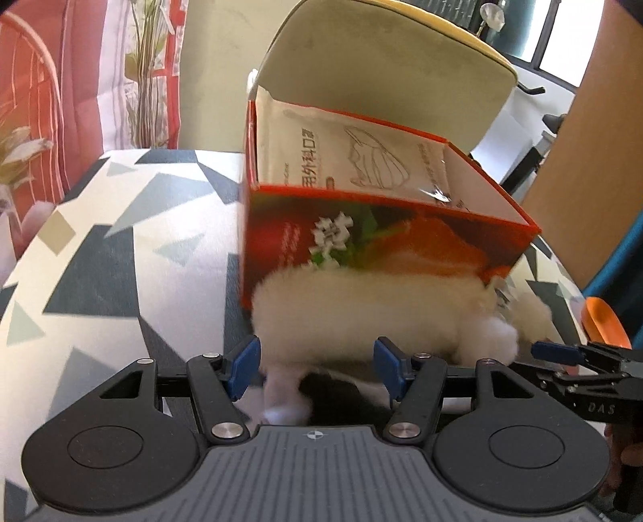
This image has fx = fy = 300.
Question: Camera-to-mask pack at x=342, y=161 range?
1. 0.336 meters 2. 0.182 meters 3. 0.099 meters 4. 0.054 meters
Answer: 1.

Question: Camera-to-counter at x=121, y=241 range?
1. 0.290 meters 2. 0.178 meters 3. 0.109 meters
Answer: 1.

Question: Camera-to-box at x=382, y=233 range?
1. 0.226 meters 2. 0.114 meters
Answer: 1.

Question: Camera-to-spot at pixel x=285, y=486 range?
1. 0.044 meters 2. 0.081 meters
Answer: 1.

Question: Camera-to-spot at pixel x=81, y=322 range?
1. 0.210 meters 2. 0.328 meters
Answer: 1.

Question: Camera-to-spot at pixel x=103, y=178 range?
1. 0.369 meters 2. 0.561 meters 3. 0.853 meters
Answer: 1.

Question: Can you tell me which is farther away, the spot at pixel x=498, y=164 or the spot at pixel x=85, y=316?
1. the spot at pixel x=85, y=316 2. the spot at pixel x=498, y=164
Answer: 2.

Question: how far away is the box at x=382, y=233 from the mask pack at x=342, y=161
1. 0.231 meters 2. 0.150 meters
Answer: 2.

